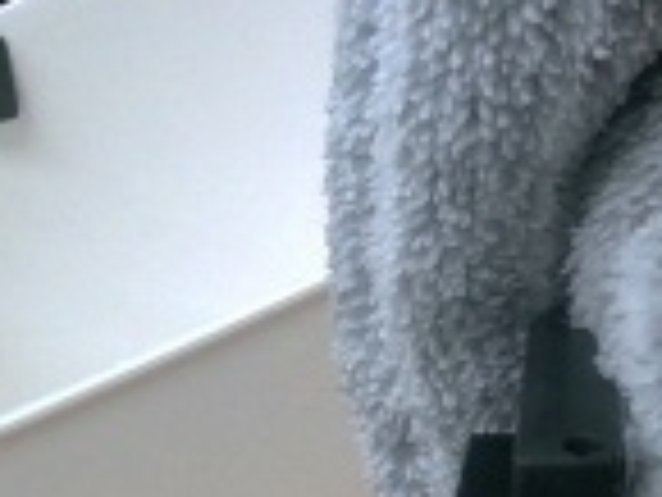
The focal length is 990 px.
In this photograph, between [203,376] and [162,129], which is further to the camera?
[162,129]

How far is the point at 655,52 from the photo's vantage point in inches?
3.43

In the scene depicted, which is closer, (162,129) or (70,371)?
(162,129)

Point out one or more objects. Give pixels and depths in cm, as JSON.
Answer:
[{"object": "bin wall", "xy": [66, 458], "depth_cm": 17.5}]

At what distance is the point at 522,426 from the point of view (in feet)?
0.259

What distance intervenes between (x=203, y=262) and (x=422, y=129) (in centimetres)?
24.9

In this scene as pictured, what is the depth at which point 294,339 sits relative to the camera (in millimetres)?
164

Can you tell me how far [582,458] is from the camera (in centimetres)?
7.4

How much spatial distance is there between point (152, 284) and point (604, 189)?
0.261m

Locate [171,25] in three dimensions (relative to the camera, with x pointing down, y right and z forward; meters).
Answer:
(-0.062, -0.042, 0.304)

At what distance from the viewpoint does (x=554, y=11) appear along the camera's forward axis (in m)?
0.082

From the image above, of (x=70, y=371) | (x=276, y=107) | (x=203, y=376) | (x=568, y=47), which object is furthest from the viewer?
(x=70, y=371)

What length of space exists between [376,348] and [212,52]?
8.63 inches

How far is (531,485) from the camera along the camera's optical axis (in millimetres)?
75

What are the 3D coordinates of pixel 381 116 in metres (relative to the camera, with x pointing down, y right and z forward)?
(-0.012, 0.005, 0.091)

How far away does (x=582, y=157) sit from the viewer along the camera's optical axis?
0.295ft

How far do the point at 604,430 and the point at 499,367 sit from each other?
1.8 cm

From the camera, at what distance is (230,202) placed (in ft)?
1.056
